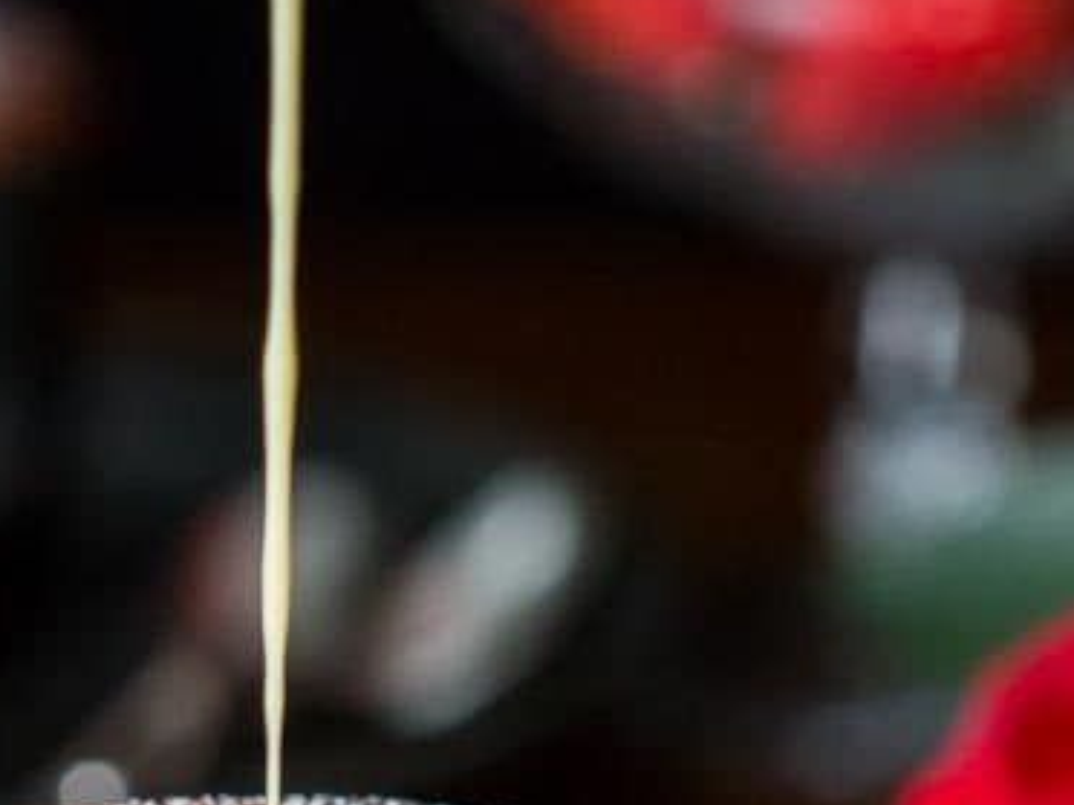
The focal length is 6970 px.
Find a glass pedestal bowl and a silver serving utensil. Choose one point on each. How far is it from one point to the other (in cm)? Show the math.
Glass pedestal bowl: at (902, 232), depth ≈ 98.9 cm
Silver serving utensil: at (345, 621), depth ≈ 93.5 cm
Difference across the image ≈ 9.5 cm
Depth difference = 98.9 - 93.5 = 5.4 cm
Distance = sqrt(difference across the image^2 + depth difference^2) = sqrt(9.5^2 + 5.4^2) = 10.9 cm
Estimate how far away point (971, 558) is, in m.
0.914
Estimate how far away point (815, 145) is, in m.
0.958
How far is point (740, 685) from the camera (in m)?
0.933
